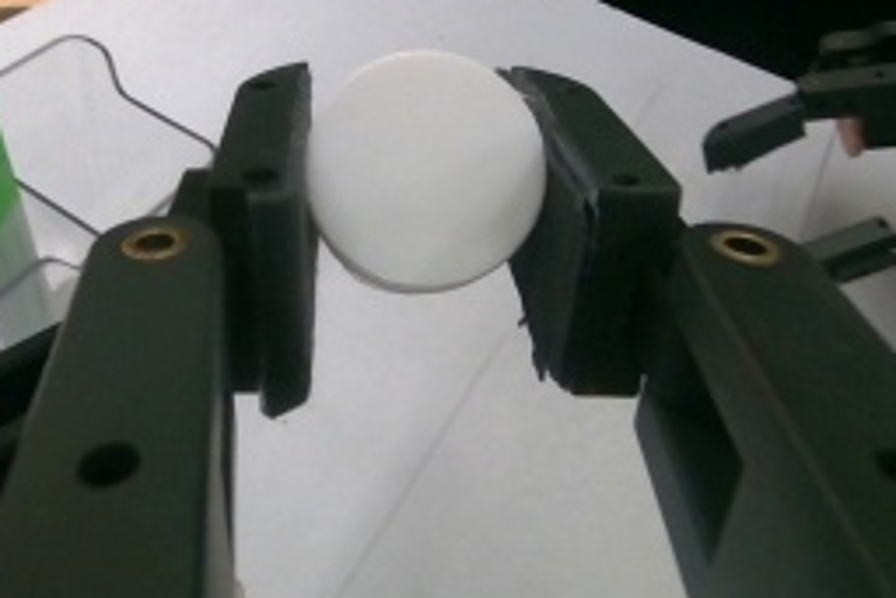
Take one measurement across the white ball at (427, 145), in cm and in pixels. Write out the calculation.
Actual size ≈ 3.1 cm
Edge pixels: (427, 50), (427, 288)
Apparent size = 288 - 50 = 238 px
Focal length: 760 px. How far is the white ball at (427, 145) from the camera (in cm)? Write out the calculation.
Depth = focal length · actual size / apparent size = 760 · 3.1 / 238 = 9.9 cm
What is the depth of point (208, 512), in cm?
5.0
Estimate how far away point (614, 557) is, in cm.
24.5
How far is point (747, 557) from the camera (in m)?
0.061
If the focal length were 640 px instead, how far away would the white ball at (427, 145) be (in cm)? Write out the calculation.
Depth = focal length · actual size / apparent size = 640 · 3.1 / 238 = 8.3 cm
